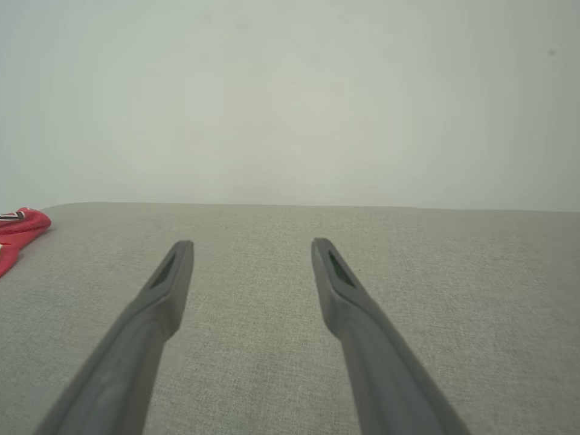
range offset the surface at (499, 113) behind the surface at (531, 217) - 4.7 in
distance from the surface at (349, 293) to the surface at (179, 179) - 26.5 in
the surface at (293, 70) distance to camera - 21.7 in
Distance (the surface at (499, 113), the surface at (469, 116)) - 1.8 in
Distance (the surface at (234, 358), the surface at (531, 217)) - 16.4 in
